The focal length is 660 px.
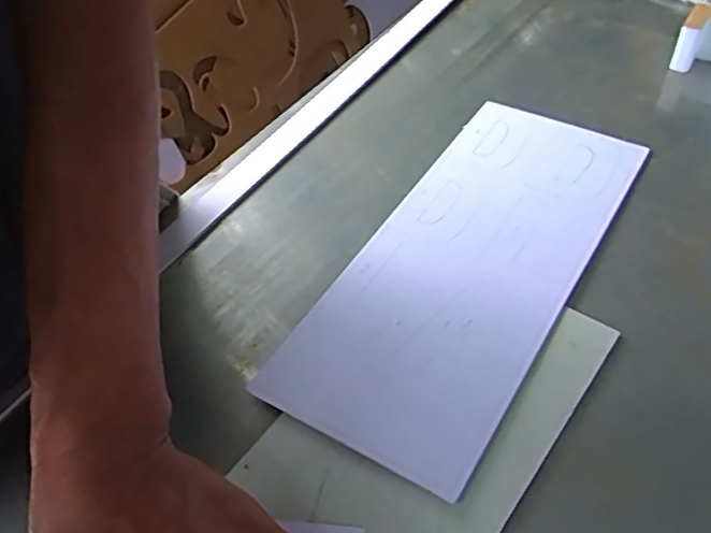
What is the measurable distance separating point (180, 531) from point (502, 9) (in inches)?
24.36

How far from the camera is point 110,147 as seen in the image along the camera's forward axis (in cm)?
27.5

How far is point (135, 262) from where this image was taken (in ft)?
0.937

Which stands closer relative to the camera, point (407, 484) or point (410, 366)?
point (407, 484)

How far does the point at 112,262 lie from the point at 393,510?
0.637ft

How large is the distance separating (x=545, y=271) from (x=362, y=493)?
0.649 ft

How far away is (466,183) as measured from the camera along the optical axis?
510mm

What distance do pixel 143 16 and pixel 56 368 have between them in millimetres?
153

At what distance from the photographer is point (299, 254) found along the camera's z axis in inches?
20.40

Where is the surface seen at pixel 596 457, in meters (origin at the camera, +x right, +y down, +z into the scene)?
(0.138, 0.109, 0.378)

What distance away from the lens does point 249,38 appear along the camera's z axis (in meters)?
1.383

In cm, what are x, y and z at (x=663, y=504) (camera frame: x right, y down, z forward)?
(16.7, 12.9, 35.9)

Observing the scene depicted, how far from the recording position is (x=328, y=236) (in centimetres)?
52.8

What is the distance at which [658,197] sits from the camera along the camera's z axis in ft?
1.615

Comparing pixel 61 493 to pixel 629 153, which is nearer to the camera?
pixel 61 493

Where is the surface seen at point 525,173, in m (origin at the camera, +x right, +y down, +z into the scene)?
(0.133, -0.072, 0.516)

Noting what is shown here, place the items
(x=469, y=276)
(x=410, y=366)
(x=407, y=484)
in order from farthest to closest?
(x=469, y=276)
(x=410, y=366)
(x=407, y=484)

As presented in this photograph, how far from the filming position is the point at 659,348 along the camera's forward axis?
415 millimetres

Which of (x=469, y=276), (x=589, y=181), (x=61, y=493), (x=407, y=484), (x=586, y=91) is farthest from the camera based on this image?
(x=586, y=91)

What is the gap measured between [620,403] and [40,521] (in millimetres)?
316

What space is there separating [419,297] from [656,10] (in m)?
0.457

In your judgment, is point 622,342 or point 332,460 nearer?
point 332,460

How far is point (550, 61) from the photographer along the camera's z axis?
640mm
